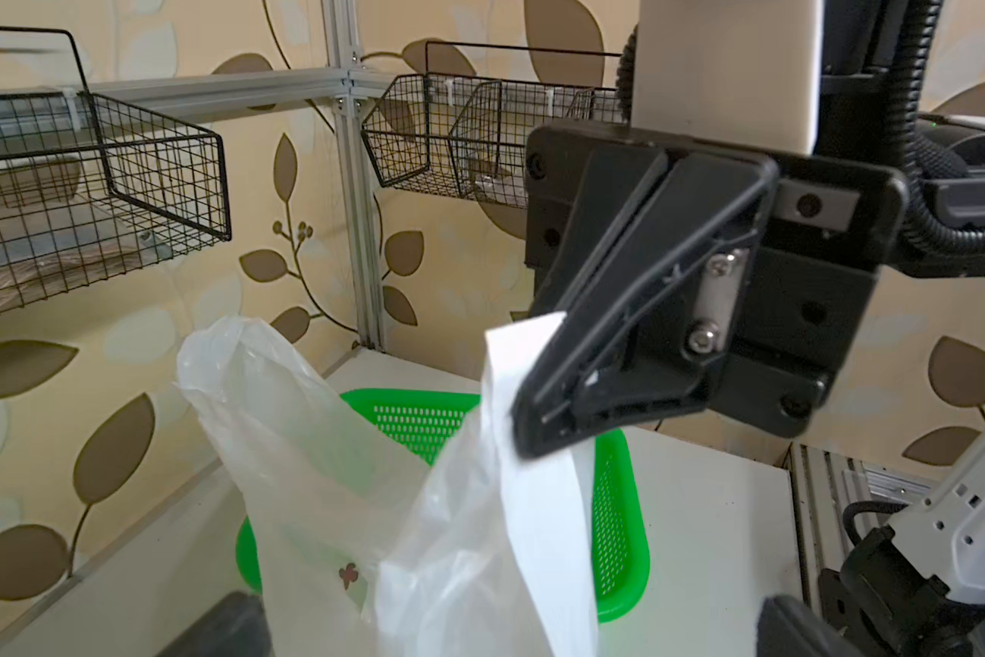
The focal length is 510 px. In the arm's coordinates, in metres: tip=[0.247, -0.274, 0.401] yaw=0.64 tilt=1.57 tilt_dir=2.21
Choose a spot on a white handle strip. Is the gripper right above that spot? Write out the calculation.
White handle strip: pixel (534, 509)
Spot straight below the gripper: below the picture
Offset right in the picture ≈ 0.004 m
Offset up in the picture ≈ 0.018 m
Picture right, in the arm's axes = (cos(yaw), sin(yaw)) = (cos(0.64), sin(0.64)) = (0.802, 0.597)
Picture up, in the arm's axes = (-sin(yaw), cos(yaw)) = (-0.597, 0.802)
Move = offset right × picture right + offset up × picture up = 0.004 × (0.802, 0.597) + 0.018 × (-0.597, 0.802) = (-0.008, 0.017) m
Target = tip + move = (0.247, -0.274) + (-0.008, 0.017) = (0.239, -0.257) m
Length of the move = √((-0.008)² + 0.017²) = 0.019 m
Lined up (within 0.02 m)? 0.019 < 0.02, so yes
